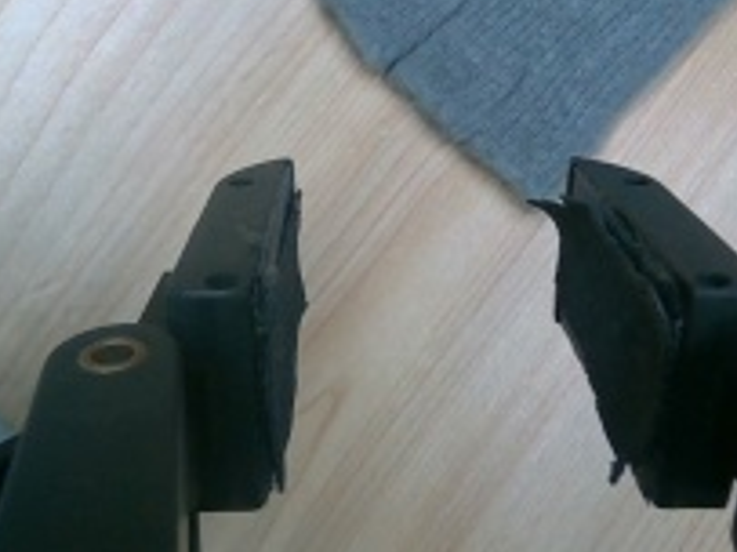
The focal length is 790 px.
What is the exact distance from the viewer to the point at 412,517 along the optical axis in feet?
0.56

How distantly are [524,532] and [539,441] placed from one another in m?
0.02

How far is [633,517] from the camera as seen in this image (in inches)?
6.91

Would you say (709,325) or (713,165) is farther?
(713,165)

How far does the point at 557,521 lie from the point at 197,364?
0.12 m

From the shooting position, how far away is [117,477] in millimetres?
62

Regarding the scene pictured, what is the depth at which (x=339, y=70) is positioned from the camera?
0.18 meters

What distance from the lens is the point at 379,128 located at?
179 mm

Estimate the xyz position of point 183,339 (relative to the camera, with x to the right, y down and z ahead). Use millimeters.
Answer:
(-19, 6, 80)

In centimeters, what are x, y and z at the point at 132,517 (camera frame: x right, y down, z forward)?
(-1.7, 1.7, 5.8)

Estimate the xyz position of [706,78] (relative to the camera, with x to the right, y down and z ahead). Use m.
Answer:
(0.082, -0.048, 0.186)

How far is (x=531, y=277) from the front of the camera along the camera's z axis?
0.18 m

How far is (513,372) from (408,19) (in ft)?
0.28

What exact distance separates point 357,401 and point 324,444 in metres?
0.01

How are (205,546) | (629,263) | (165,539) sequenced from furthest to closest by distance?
(205,546) → (629,263) → (165,539)

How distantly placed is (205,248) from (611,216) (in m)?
0.05

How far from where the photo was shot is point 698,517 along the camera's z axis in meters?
0.18

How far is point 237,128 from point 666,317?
121 mm

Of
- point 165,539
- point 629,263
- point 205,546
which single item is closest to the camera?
point 165,539

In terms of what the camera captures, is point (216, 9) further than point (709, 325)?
Yes

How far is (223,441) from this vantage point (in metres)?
0.08

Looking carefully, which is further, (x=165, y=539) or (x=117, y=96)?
(x=117, y=96)

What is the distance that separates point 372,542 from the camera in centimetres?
17.0
